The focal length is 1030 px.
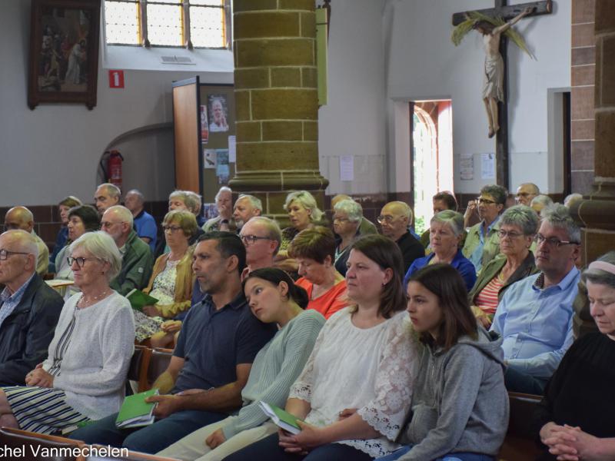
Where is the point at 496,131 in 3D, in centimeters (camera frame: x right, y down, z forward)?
(263, -138, 1432)

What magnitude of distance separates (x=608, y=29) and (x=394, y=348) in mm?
1569

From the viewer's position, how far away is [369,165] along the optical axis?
16.2 meters

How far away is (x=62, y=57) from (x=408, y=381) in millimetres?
10716

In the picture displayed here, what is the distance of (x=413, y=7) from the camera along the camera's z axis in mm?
15647

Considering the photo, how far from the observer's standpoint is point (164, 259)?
716cm

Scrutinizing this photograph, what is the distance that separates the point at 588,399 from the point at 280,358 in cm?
137

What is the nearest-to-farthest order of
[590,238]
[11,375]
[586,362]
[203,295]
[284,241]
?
[586,362]
[590,238]
[11,375]
[203,295]
[284,241]

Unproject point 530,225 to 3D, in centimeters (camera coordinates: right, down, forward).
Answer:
(119, -3, 551)

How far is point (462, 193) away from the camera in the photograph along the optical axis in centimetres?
1508

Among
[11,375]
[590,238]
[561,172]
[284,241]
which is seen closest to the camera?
[590,238]

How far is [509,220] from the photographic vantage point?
550cm

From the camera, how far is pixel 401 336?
3.89 meters

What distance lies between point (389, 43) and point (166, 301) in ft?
33.2

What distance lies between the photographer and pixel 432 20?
15.3m

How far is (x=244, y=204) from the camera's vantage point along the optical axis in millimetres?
8579

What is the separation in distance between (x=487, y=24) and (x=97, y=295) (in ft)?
34.1

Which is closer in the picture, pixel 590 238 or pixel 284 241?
pixel 590 238

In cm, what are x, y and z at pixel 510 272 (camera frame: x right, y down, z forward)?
(110, 23, 561)

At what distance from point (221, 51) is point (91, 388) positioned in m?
10.9

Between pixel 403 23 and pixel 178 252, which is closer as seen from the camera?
pixel 178 252

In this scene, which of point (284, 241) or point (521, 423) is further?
point (284, 241)

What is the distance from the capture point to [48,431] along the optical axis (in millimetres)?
4767
